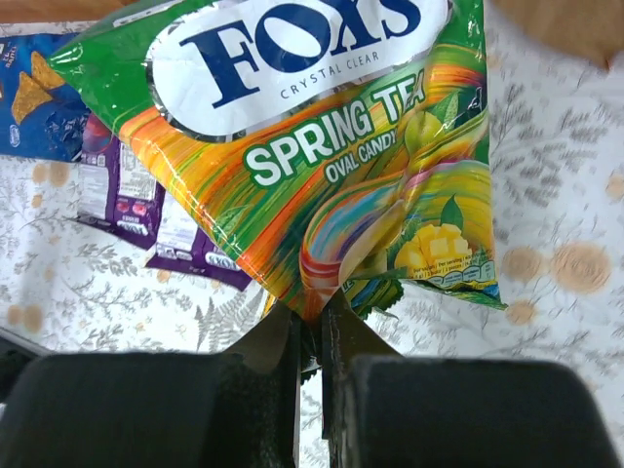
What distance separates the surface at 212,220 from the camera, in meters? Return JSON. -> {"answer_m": 0.102}
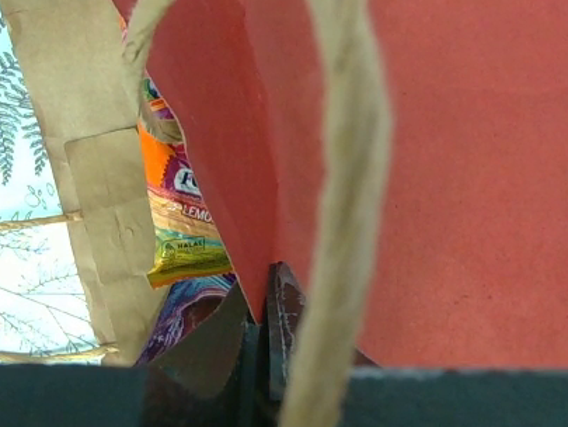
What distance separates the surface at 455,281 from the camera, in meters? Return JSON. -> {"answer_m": 0.288}
